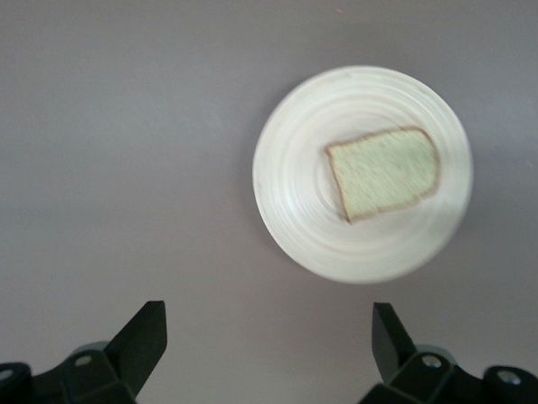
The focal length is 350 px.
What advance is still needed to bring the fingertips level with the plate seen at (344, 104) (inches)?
13.5 in.
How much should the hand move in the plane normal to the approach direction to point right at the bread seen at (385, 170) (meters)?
Right by 0.143 m, up by 0.061 m.
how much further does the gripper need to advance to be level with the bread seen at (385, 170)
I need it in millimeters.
338 mm.
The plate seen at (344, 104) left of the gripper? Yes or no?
No.
